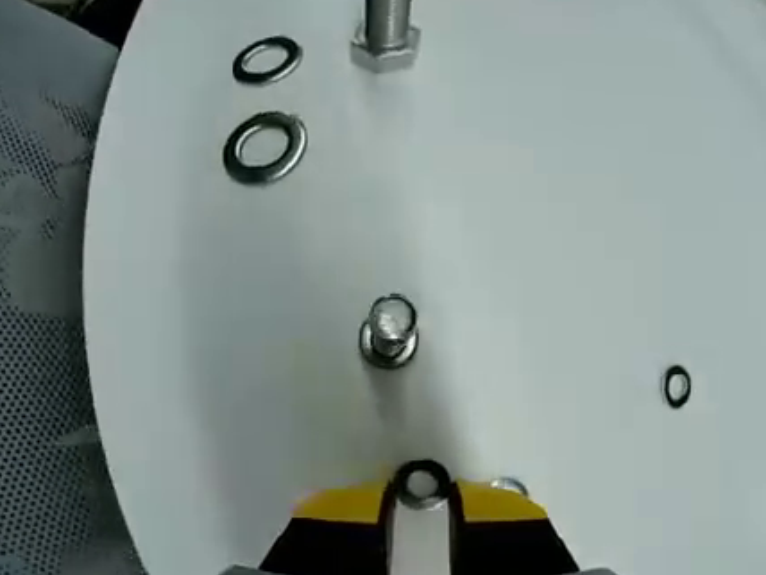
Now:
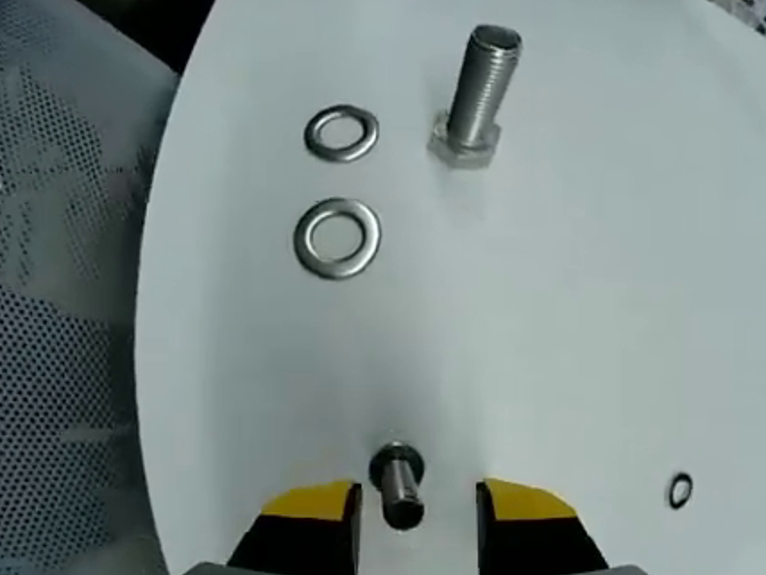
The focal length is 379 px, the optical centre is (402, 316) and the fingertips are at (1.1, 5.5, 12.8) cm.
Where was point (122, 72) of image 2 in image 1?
[69, 56]
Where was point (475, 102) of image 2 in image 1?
[385, 3]
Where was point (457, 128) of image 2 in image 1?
[374, 33]
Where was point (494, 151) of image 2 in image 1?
[416, 52]
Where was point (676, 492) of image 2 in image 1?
[673, 387]
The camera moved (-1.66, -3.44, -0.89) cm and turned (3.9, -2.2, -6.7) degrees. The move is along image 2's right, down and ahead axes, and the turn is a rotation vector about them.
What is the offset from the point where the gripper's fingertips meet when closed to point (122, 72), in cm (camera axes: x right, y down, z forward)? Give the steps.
In image 1: (69, 56)
Lens distortion: too large to triangulate
Depth ≈ 14.2 cm
Right of the camera ≈ -16.7 cm
Down from the camera ≈ -14.5 cm
Offset = (right, down, depth) − fingertips = (-16.7, -14.5, 14.2) − (1.1, 5.5, 12.8) = (-17.8, -20.0, 1.4) cm
Between the fingers? no
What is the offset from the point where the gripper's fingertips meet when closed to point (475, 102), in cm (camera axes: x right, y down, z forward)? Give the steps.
In image 1: (385, 3)
Lens distortion: too large to triangulate
Depth ≈ 13.3 cm
Right of the camera ≈ 2.9 cm
Down from the camera ≈ -8.6 cm
Offset = (right, down, depth) − fingertips = (2.9, -8.6, 13.3) − (1.1, 5.5, 12.8) = (1.8, -14.1, 0.5) cm
Between the fingers? no
